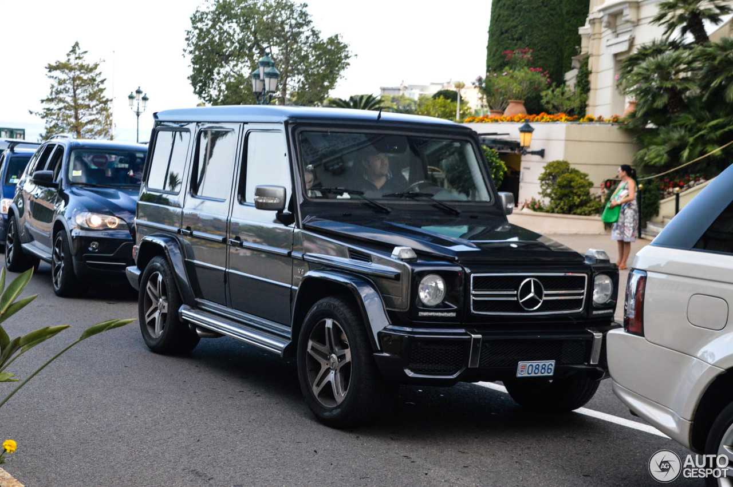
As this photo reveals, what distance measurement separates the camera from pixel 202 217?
7.14 m

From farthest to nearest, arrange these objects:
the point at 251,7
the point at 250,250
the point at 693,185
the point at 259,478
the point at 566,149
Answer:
the point at 251,7
the point at 566,149
the point at 693,185
the point at 250,250
the point at 259,478

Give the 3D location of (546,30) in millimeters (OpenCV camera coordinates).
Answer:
(6670, -7915, 33062)

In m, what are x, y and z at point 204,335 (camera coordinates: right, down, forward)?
(-1.28, 0.73, 7.07)

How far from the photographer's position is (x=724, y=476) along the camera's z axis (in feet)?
11.9

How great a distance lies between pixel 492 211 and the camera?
666cm

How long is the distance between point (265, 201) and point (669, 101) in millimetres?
17327

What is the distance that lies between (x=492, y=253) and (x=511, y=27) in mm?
30155

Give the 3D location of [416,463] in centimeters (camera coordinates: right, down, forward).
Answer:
(28, 122, 491)

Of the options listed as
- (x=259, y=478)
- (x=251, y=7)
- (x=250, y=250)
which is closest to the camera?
(x=259, y=478)

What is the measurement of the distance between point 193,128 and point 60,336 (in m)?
2.55

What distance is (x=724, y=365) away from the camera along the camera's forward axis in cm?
364

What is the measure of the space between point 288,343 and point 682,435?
2776 millimetres

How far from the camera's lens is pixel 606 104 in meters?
27.3

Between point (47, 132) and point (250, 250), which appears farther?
point (47, 132)

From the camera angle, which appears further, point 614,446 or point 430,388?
point 430,388

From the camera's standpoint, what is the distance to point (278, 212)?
20.1ft

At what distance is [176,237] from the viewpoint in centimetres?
758

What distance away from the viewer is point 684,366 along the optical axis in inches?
152

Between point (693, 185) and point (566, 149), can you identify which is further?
point (566, 149)

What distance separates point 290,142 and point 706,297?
3.34 m

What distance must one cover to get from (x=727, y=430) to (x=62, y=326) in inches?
104

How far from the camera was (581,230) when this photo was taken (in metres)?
21.8
